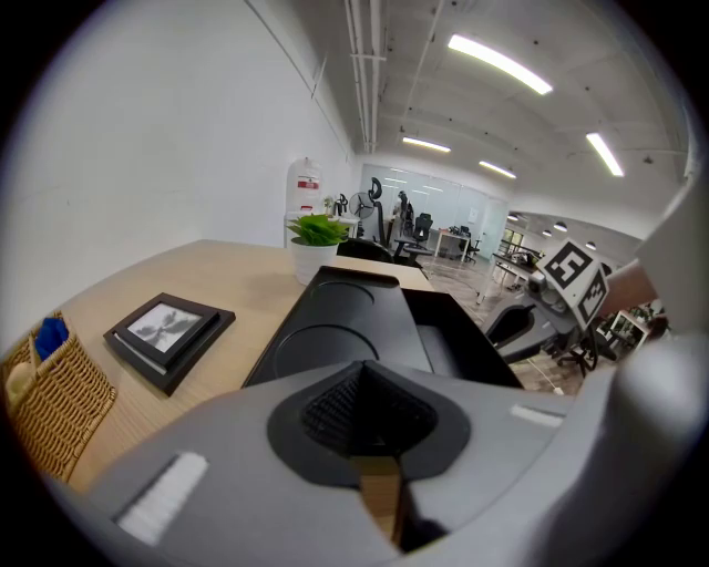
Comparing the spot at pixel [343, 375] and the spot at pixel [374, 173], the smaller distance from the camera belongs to the spot at pixel [343, 375].
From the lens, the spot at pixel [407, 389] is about 7.0 cm away.
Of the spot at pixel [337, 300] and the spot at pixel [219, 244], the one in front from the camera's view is the spot at pixel [337, 300].
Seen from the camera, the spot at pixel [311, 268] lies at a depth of 34.3 cm.
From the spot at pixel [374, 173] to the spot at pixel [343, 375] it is 537.1 cm.
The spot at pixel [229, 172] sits 68.6 cm from the camera.
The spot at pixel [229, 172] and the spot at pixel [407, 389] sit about 116.5 cm from each other.
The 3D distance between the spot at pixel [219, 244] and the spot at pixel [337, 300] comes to 70.1 cm.
